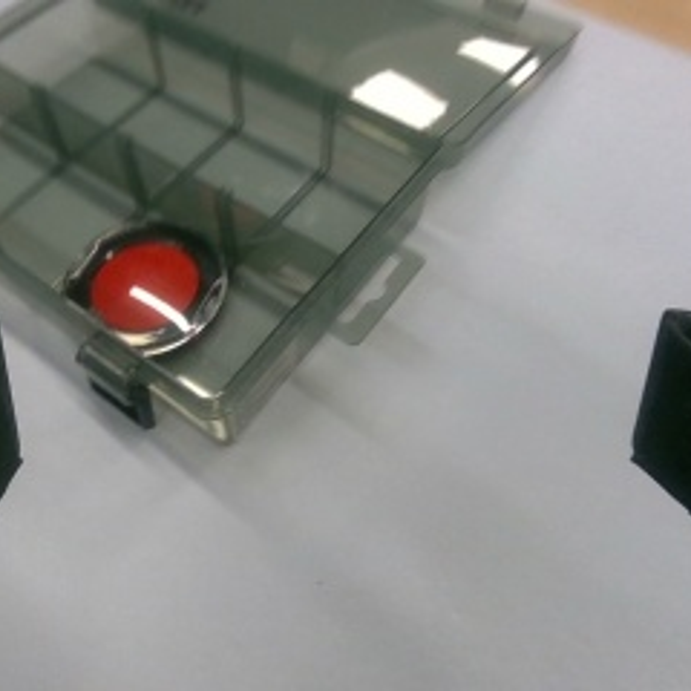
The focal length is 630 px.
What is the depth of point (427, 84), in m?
0.30
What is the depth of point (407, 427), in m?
0.21
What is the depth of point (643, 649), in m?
0.17
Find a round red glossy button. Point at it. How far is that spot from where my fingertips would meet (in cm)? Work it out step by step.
Where the fingertips would meet: at (327, 381), depth ≈ 11.2 cm
Round red glossy button: at (145, 280), depth ≈ 23.6 cm
Ahead = object depth - fingertip depth = 23.6 - 11.2 = 12.4 cm
Right of the fingertips ≈ -5.9 cm
Down from the fingertips ≈ -3.1 cm
Distance = √(ahead² + right² + down²) = √(12.4² + (-5.9)² + (-3.1)²) = 14.1 cm
